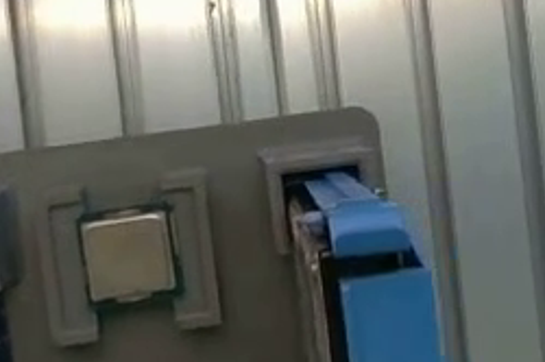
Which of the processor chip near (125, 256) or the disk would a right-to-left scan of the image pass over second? the processor chip
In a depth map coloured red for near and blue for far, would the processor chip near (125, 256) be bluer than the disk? yes
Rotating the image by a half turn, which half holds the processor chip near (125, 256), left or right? right
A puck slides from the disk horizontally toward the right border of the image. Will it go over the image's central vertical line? no
